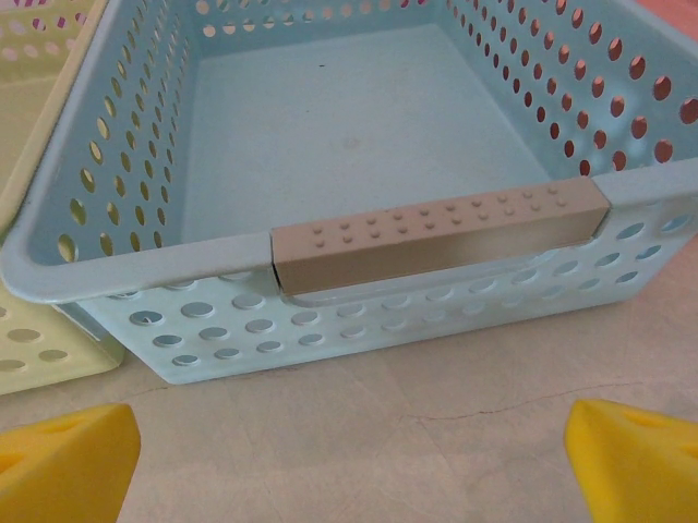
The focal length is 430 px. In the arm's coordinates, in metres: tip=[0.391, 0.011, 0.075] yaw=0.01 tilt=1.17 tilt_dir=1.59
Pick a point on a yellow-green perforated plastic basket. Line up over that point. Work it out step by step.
Yellow-green perforated plastic basket: pixel (45, 33)
Spot straight below the gripper: (357, 492)
Error right in the picture: about -0.212 m
Error up in the picture: about 0.286 m
Picture right, in the arm's axes = (cos(yaw), sin(yaw)) = (cos(0.01), sin(0.01)) = (1.000, 0.010)
Picture up, in the arm's axes = (-sin(yaw), cos(yaw)) = (-0.010, 1.000)
Move = error right * picture right + error up * picture up = -0.212 * (1.000, 0.010) + 0.286 * (-0.010, 1.000) = (-0.215, 0.284) m
Target = tip + move = (0.391, 0.011) + (-0.215, 0.284) = (0.176, 0.295) m
Distance to move = sqrt((-0.215)^2 + 0.284^2) = 0.356 m
Already lined up (within 0.02 m)? 0.356 >= 0.02, so no
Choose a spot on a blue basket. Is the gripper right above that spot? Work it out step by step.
Blue basket: pixel (224, 122)
Spot straight below the gripper: (357, 492)
Error right in the picture: about -0.080 m
Error up in the picture: about 0.213 m
Picture right, in the arm's axes = (cos(yaw), sin(yaw)) = (cos(0.01), sin(0.01)) = (1.000, 0.010)
Picture up, in the arm's axes = (-sin(yaw), cos(yaw)) = (-0.010, 1.000)
Move = error right * picture right + error up * picture up = -0.080 * (1.000, 0.010) + 0.213 * (-0.010, 1.000) = (-0.082, 0.212) m
Target = tip + move = (0.391, 0.011) + (-0.082, 0.212) = (0.309, 0.223) m
Distance to move = sqrt((-0.082)^2 + 0.212^2) = 0.227 m
Lined up (within 0.02 m)? 0.227 >= 0.02, so no
